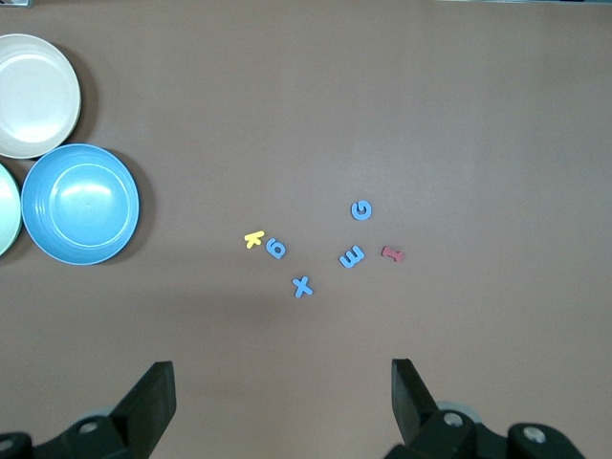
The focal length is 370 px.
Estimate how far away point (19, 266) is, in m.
0.635
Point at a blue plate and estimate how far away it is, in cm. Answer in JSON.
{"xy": [79, 193], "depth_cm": 61.9}
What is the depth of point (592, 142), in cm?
58.4
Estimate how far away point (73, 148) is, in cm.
59.9
